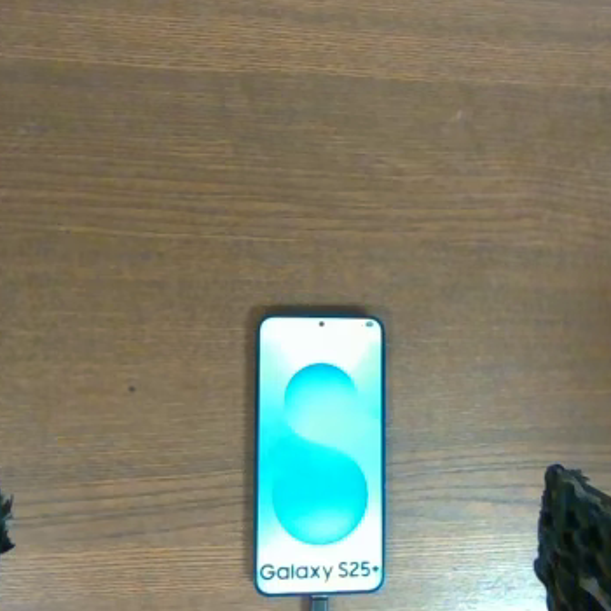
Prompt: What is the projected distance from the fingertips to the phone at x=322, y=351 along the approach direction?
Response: Roughly 21.4 centimetres.

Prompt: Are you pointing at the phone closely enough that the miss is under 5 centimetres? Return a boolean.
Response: False

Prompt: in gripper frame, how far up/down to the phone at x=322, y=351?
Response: Down 10.0 centimetres.

